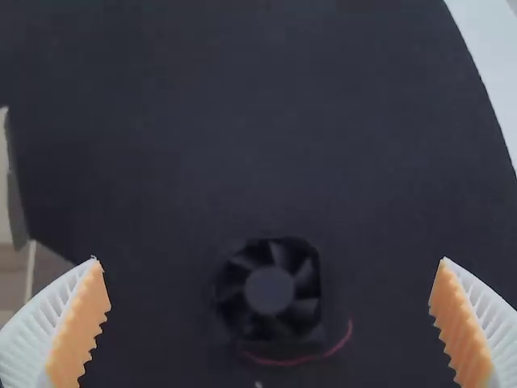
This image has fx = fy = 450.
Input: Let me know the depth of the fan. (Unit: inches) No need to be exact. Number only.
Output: 15
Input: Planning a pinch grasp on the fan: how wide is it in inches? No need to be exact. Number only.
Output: 4
